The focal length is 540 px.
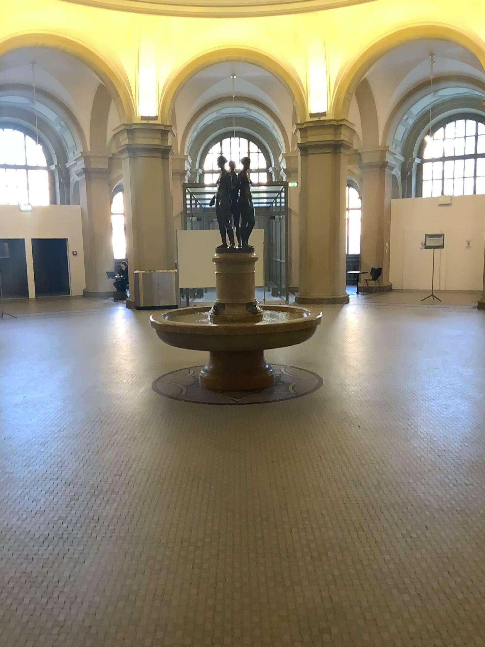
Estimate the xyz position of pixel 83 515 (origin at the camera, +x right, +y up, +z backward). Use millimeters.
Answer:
(-924, -1164, -3137)

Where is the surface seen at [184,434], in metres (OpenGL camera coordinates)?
(-0.47, -0.98, -4.46)

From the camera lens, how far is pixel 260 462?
387 centimetres

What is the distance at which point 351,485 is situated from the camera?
3471 millimetres

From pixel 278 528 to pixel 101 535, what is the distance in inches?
38.0

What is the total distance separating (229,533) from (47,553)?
0.95m

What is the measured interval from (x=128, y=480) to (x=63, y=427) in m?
1.31

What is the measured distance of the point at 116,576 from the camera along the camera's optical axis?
2.55m

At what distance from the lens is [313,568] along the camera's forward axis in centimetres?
258

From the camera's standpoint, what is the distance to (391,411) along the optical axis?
4836mm

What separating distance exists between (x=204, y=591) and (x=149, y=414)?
2.67 m

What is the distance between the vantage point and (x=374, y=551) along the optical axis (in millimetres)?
2725

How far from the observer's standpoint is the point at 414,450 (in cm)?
401

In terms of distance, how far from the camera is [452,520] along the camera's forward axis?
302cm

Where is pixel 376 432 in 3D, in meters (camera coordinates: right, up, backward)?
(1.10, -0.95, -4.39)

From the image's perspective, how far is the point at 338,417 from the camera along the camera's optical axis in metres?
4.80
